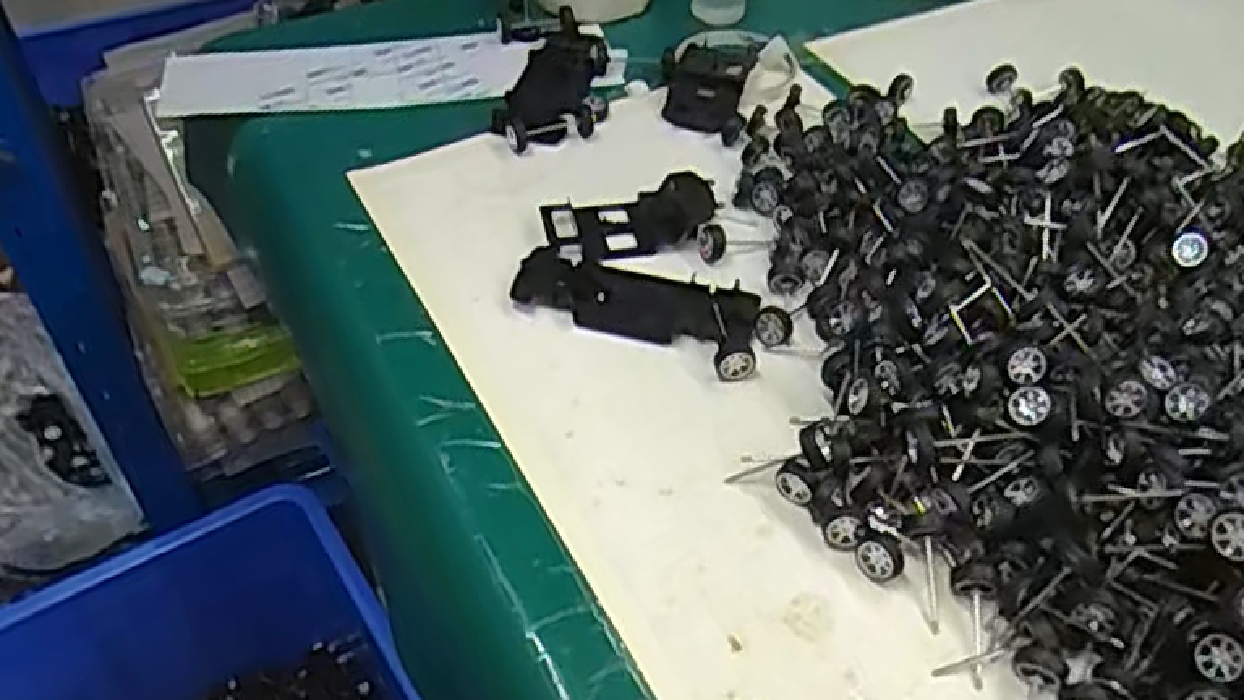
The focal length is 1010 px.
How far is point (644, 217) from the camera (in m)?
0.554
